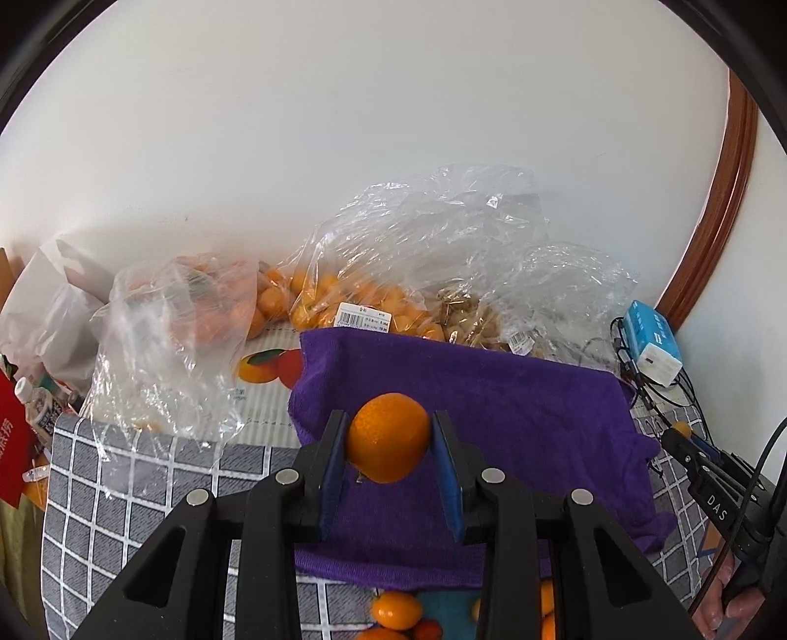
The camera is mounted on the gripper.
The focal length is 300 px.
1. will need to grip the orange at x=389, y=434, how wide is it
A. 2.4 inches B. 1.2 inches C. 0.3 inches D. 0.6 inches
B.
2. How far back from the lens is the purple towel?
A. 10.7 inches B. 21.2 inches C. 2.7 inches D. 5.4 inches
A.
